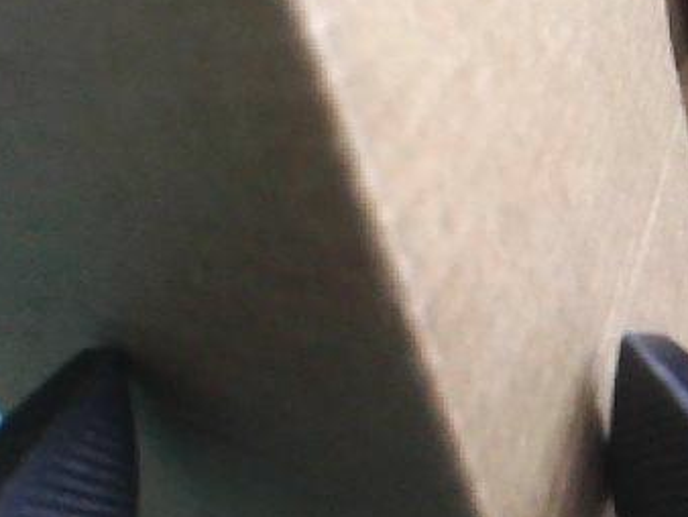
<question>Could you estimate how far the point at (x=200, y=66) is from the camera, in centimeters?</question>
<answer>Approximately 7.9 cm</answer>
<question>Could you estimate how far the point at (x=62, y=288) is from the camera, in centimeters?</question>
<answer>Approximately 12.2 cm</answer>
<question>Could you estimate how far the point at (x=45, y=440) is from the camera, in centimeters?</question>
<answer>Approximately 9.6 cm</answer>
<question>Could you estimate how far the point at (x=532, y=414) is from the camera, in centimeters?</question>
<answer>Approximately 10.8 cm</answer>
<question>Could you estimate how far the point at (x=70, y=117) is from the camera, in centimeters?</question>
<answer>Approximately 9.6 cm</answer>
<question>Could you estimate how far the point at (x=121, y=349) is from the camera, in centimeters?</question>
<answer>Approximately 12.0 cm</answer>
